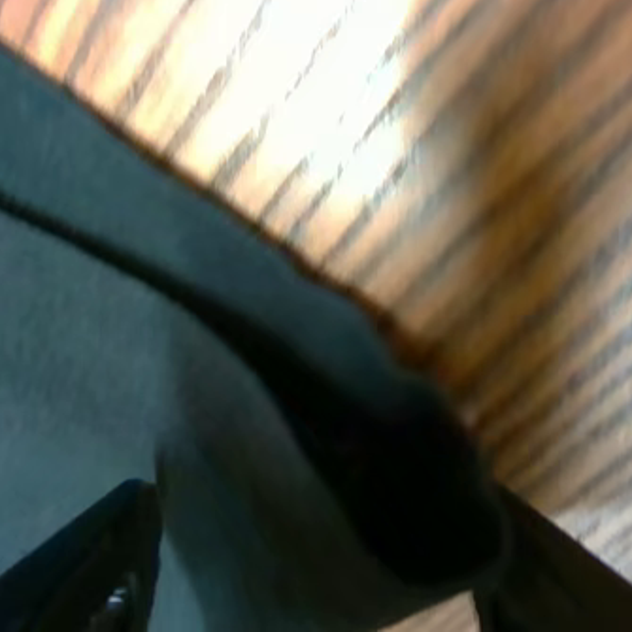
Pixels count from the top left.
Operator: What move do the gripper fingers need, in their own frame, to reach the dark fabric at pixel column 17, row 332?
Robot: Left: 1.9 inches; up: 0.9 inches; forward: 0.7 inches.
